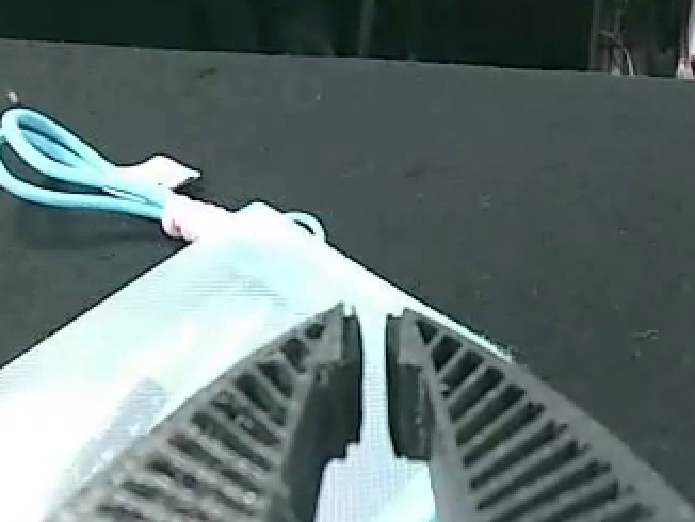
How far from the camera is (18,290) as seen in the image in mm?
339

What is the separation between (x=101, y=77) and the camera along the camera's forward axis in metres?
0.435

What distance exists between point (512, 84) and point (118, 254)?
173 mm

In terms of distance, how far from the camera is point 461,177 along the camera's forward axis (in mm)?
357

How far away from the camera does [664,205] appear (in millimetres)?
334

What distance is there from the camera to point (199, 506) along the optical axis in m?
0.095

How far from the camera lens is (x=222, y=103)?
0.411 meters

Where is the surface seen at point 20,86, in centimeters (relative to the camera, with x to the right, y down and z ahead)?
(-14.3, -7.7, 43.5)

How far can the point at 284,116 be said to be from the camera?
398mm

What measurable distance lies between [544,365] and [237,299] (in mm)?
102

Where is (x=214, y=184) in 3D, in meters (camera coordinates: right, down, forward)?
(-0.050, -0.029, 0.371)

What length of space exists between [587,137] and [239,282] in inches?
5.75

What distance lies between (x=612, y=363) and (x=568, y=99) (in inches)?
5.50

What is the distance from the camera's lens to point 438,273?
32.2cm

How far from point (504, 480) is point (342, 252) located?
9.47 inches

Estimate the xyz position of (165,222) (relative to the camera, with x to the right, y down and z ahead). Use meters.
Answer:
(-0.065, -0.014, 0.353)

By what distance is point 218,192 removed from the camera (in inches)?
14.42

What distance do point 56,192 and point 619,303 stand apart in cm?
20.8
